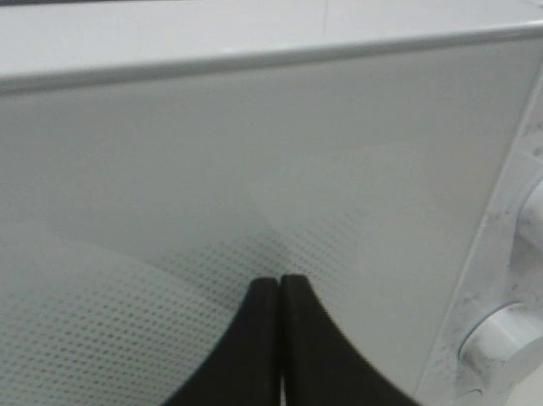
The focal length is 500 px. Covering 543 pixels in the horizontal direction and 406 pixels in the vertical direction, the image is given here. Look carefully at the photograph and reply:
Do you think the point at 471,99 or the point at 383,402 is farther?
the point at 471,99

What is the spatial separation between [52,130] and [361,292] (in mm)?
96

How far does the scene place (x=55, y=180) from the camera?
9.2cm

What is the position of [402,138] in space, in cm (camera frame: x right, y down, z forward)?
(3.1, -1.6, 12.1)

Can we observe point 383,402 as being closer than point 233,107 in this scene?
Yes

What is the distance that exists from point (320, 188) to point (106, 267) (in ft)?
0.165

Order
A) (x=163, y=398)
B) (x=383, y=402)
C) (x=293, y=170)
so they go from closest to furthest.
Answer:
(x=383, y=402) → (x=293, y=170) → (x=163, y=398)

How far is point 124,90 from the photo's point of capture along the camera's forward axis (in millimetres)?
88

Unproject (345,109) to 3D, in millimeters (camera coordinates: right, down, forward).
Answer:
(16, -20, 109)

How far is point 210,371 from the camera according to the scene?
80mm

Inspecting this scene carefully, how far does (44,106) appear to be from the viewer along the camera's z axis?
0.277 feet

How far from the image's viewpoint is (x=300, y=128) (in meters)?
0.107

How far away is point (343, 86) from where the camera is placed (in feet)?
0.346

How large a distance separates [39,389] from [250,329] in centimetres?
5.6

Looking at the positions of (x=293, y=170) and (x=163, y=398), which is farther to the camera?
(x=163, y=398)

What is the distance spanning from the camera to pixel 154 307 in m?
0.117

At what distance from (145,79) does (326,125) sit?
0.131ft

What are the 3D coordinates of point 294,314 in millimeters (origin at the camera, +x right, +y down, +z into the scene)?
(4, 21, 97)

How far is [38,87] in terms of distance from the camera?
0.270ft

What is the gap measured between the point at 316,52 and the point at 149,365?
0.277 feet

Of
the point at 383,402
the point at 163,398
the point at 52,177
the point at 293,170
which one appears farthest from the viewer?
the point at 163,398

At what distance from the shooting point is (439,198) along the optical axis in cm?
14.0
